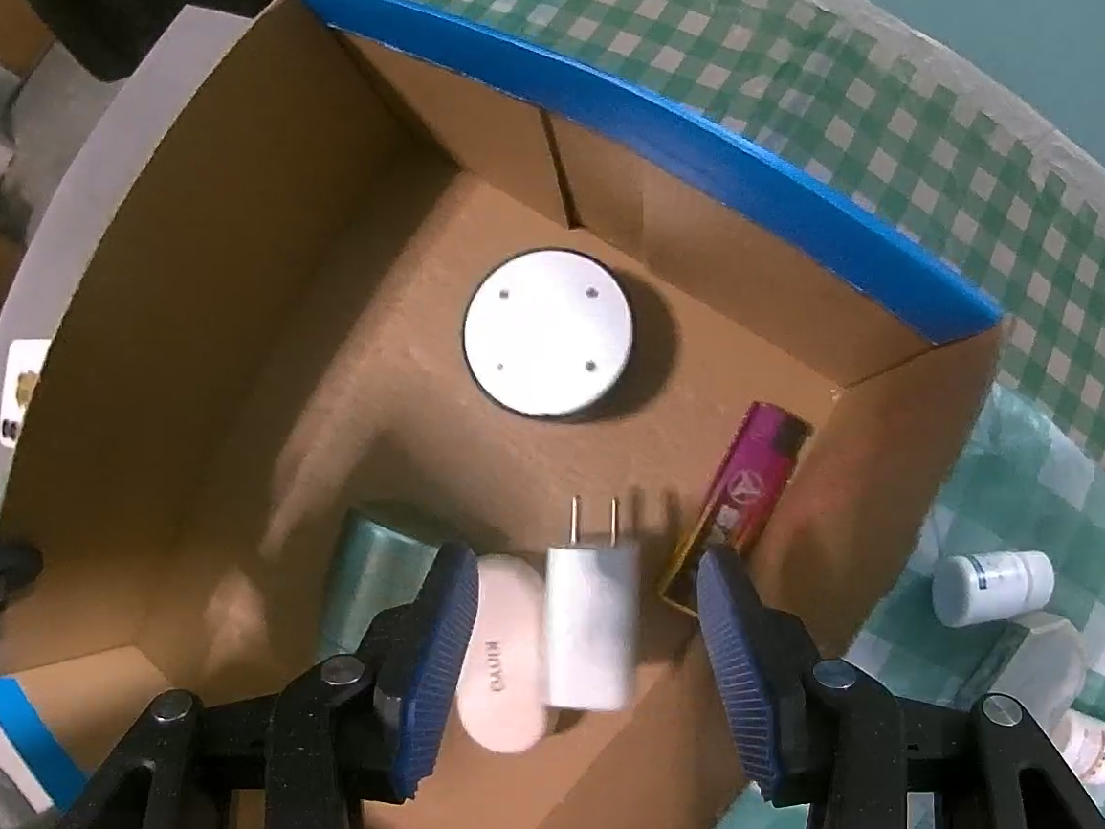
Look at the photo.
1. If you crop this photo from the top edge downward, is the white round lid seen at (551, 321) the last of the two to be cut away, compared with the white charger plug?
No
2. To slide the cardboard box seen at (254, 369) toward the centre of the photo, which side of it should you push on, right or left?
Left
